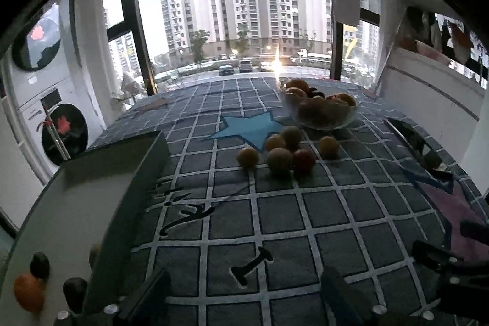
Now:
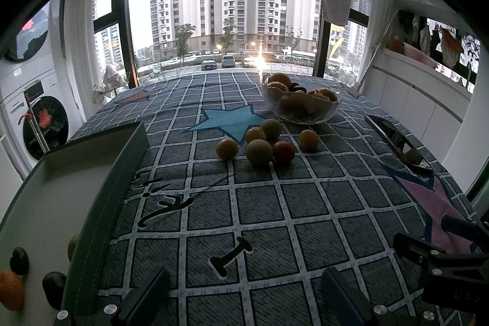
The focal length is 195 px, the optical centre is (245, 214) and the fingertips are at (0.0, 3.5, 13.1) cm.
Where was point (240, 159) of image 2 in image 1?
[261, 167]
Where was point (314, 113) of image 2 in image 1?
[333, 118]
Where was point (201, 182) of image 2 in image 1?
[222, 191]
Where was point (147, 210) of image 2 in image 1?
[168, 219]
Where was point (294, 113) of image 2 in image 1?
[313, 119]
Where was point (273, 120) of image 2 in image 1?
[292, 127]
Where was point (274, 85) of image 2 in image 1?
[292, 91]
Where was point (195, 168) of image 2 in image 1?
[216, 177]
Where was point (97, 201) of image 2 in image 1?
[119, 211]
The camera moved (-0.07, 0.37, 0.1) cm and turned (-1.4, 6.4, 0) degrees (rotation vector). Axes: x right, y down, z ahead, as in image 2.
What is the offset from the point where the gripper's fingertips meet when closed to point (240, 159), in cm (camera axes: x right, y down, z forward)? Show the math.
Same point in image 1: (261, 167)
Lens distortion: small
Without the rotation = (261, 167) rotated by (1.4, -6.4, 0) degrees = (239, 162)
Parallax in y = 162 − 159 = 3 px, too small to triangulate
Estimated depth ≈ 19.2 cm
Right of the camera ≈ -0.4 cm
Down from the camera ≈ -5.6 cm
Offset = (right, down, depth) − fingertips = (-0.4, -5.6, 19.2) − (0.0, 3.5, 13.1) = (-0.4, -9.1, 6.1) cm
If I closed now, would that point be between the fingertips? no
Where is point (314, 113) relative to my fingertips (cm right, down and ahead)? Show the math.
Same point in image 1: (333, 118)
Lens distortion: too large to triangulate
Estimated depth ≈ 22.7 cm
Right of the camera ≈ 9.4 cm
Down from the camera ≈ -13.7 cm
Offset = (right, down, depth) − fingertips = (9.4, -13.7, 22.7) − (0.0, 3.5, 13.1) = (9.4, -17.2, 9.6) cm
If I closed now, would that point be between the fingertips? no
